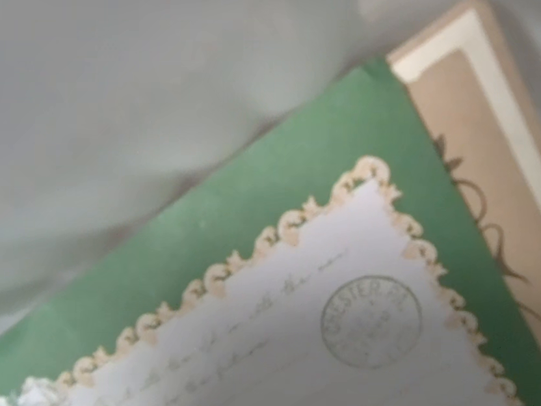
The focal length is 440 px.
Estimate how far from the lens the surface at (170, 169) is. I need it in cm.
Depth: 8.9 cm.
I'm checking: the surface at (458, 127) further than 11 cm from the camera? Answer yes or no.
No.
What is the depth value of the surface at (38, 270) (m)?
0.096 m or so.
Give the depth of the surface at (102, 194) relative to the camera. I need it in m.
Close to 0.092 m.
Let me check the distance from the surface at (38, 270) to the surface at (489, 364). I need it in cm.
I get 9.1 cm.
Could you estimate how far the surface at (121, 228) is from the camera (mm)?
Estimated at 92 mm.
